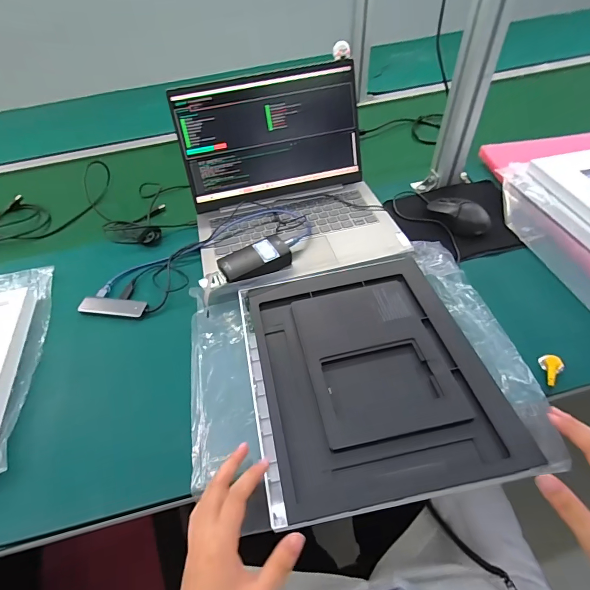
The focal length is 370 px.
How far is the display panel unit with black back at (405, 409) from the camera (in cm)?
44.4
